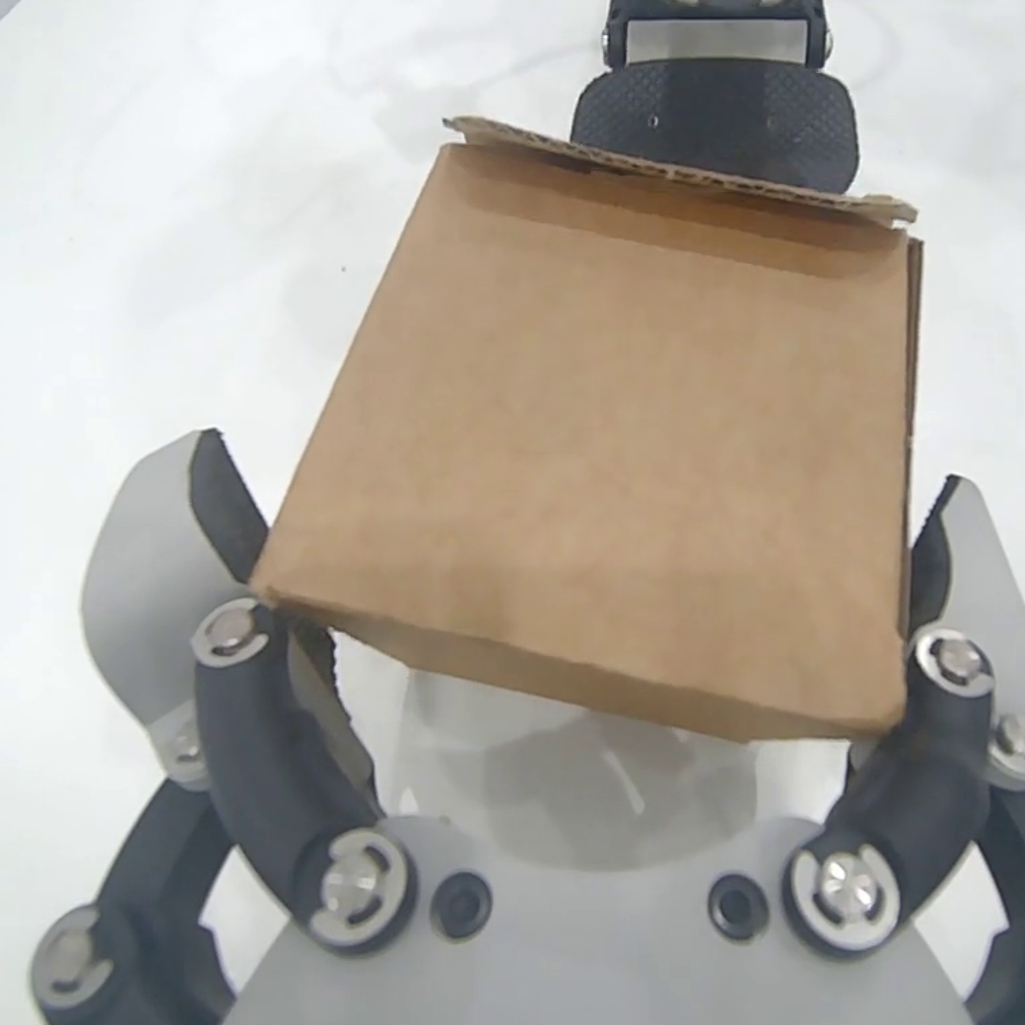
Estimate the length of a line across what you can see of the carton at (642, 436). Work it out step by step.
True span ≈ 8.5 cm
Endpoints: (336, 376), (911, 489)
Span in the image = √((911 - 336)² + (489 - 376)²) = 586 px
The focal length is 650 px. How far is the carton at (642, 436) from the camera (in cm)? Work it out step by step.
Distance = focal length · true span / span in the image = 650 · 8.5 / 586 = 9.4 cm
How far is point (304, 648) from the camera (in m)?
0.086
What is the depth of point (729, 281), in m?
0.106
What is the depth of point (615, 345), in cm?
9.9
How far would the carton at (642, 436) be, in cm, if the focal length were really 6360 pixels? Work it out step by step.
Distance = focal length · true span / span in the image = 6360 · 8.5 / 586 = 92.3 cm
